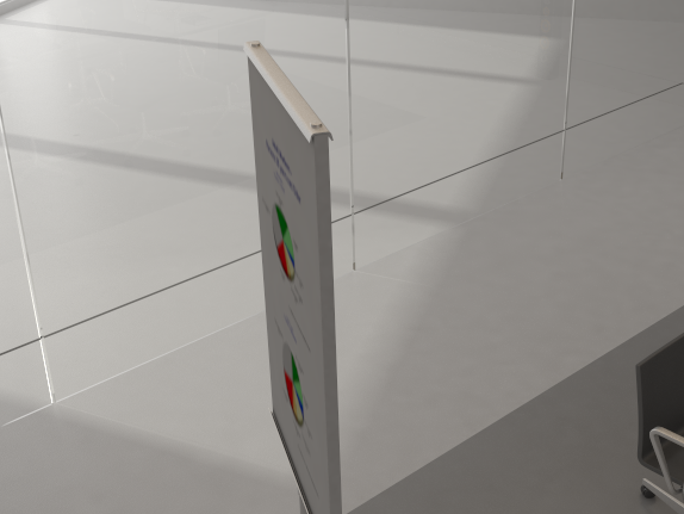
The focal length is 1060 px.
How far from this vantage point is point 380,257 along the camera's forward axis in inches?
240

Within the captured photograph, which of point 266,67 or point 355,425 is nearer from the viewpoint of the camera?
point 266,67

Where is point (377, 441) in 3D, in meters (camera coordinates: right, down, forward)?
(0.15, 0.80, 4.55)

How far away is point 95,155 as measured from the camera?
182 inches

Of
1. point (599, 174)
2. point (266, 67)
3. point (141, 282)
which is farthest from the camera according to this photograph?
point (599, 174)

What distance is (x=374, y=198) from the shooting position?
590 centimetres

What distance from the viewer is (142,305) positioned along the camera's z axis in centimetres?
505

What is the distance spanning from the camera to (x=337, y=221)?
5.76 metres

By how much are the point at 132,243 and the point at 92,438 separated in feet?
2.97

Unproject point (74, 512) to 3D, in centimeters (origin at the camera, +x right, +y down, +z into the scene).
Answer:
(-107, 102, 419)

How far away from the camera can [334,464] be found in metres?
2.29

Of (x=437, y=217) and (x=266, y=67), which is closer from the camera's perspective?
(x=266, y=67)

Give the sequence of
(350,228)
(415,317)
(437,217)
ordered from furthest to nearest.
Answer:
(437,217) > (350,228) > (415,317)

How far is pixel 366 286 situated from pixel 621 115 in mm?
2610

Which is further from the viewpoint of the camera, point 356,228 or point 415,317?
point 356,228

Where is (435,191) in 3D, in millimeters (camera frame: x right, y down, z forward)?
(551, -386, 6237)

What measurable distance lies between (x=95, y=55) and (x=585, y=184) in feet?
12.1

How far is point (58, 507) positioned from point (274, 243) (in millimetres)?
2201

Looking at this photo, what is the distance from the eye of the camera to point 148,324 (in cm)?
511

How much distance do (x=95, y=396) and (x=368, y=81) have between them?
84.1 inches

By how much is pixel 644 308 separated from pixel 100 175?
9.34 feet

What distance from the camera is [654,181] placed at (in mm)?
7007

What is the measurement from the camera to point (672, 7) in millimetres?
7315
